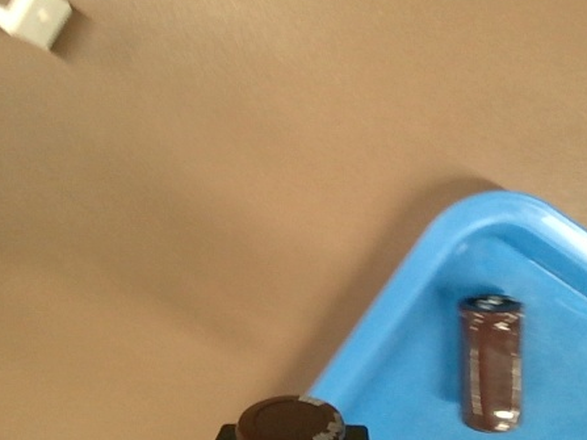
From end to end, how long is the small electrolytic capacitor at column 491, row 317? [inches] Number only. 2.5
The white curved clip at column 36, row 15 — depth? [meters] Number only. 0.232
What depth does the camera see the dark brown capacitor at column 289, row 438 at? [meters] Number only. 0.133
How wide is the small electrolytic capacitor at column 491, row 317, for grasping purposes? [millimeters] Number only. 26
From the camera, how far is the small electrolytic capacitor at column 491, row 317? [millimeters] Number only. 229
